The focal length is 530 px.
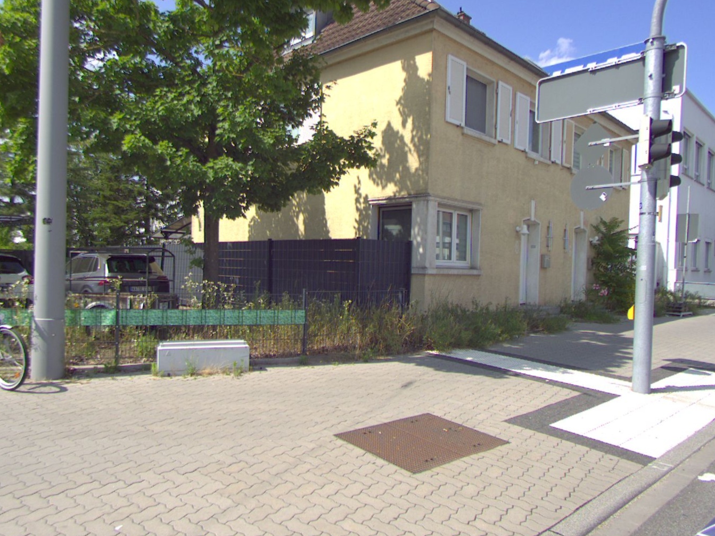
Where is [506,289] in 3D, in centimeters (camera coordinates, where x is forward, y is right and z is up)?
(1335, 355, -51)

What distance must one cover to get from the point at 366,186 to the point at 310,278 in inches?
99.2

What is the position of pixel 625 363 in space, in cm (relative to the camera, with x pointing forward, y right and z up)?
(857, 400, -140)

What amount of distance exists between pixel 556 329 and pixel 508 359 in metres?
4.03

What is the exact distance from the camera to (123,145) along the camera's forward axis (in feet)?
23.6

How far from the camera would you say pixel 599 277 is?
18057mm

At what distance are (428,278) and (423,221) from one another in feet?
3.62

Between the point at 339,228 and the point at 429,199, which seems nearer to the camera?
the point at 429,199

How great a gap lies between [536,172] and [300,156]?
27.0ft

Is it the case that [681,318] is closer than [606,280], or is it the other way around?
[681,318]

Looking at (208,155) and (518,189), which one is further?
(518,189)

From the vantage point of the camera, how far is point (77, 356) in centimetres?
641

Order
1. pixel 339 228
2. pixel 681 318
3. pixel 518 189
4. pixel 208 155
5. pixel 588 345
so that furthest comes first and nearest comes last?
pixel 681 318 > pixel 518 189 > pixel 339 228 > pixel 588 345 > pixel 208 155

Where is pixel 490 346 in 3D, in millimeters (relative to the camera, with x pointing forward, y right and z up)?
(9309, 2214, -1284)

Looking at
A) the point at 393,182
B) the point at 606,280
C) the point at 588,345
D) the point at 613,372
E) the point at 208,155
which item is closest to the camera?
the point at 613,372

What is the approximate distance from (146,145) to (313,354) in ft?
12.0

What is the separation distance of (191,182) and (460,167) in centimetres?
571

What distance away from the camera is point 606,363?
27.9 ft

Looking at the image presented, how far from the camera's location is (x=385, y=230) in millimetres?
11814

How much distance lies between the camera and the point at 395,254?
34.4 feet

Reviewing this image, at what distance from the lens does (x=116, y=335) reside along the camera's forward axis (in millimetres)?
7354

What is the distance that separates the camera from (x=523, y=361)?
8118 mm

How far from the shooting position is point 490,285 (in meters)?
12.7
